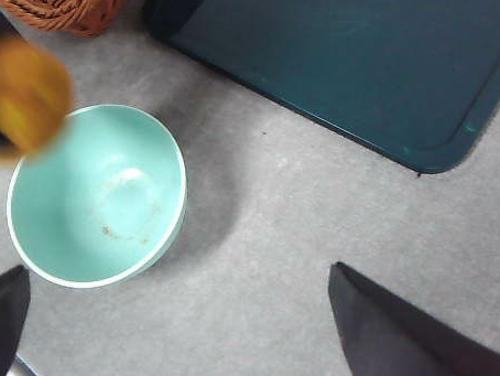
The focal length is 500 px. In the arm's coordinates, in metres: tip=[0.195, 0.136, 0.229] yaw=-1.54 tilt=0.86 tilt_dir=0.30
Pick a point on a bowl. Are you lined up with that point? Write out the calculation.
Bowl: at (96, 205)
Going straight down, the gripper lands at: (277, 351)
Error right in the picture ~ -0.122 m
Error up in the picture ~ 0.100 m
Picture right, in the arm's axes = (cos(yaw), sin(yaw)) = (cos(-1.54), sin(-1.54)) = (0.031, -1.000)
Picture up, in the arm's axes = (-sin(yaw), cos(yaw)) = (1.000, 0.031)
Move = error right * picture right + error up * picture up = -0.122 * (0.031, -1.000) + 0.100 * (1.000, 0.031) = (0.096, 0.125) m
Goal = tip + move = (0.195, 0.136) + (0.096, 0.125) = (0.291, 0.261) m
Distance to move = sqrt(0.096**2 + 0.125**2) = 0.158 m
Lined up (within 0.02 m)? 0.158 >= 0.02, so no
